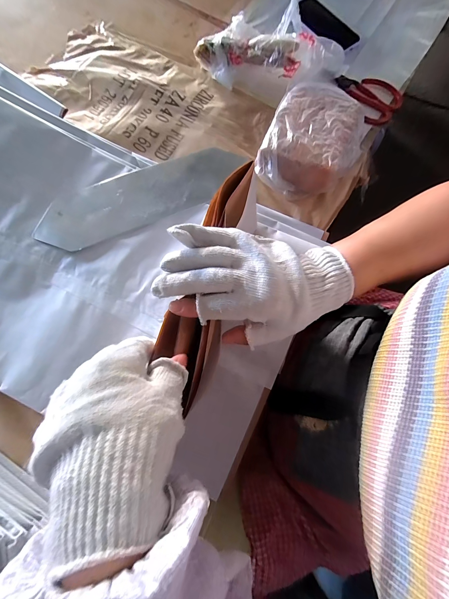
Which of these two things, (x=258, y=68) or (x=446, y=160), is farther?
(x=446, y=160)

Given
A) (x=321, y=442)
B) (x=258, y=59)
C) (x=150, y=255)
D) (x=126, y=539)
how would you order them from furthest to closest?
(x=258, y=59)
(x=150, y=255)
(x=321, y=442)
(x=126, y=539)

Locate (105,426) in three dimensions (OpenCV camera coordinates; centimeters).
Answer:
(-6.4, 6.8, 14.2)

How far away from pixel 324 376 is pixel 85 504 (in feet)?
0.850

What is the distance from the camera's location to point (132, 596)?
9.6 cm

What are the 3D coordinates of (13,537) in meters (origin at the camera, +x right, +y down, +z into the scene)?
(-0.202, 0.228, 0.254)

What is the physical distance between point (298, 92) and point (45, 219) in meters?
0.439

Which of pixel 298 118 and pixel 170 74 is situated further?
pixel 170 74

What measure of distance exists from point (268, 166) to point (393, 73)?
1.151 feet

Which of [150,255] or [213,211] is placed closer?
[213,211]

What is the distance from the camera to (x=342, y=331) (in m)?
0.345

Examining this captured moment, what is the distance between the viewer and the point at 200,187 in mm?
417

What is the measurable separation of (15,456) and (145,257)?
297mm

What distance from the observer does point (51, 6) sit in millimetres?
545

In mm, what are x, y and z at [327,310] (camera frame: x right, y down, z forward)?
(100, 10, 256)

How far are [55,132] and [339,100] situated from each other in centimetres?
45.2

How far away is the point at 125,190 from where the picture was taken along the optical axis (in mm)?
412

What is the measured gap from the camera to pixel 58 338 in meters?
0.348

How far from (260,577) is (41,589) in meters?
0.339

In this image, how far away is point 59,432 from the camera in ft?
0.466

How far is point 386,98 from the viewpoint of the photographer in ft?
1.624

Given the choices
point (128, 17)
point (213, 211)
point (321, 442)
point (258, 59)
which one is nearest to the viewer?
point (213, 211)

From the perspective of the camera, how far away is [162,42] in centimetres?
52.3
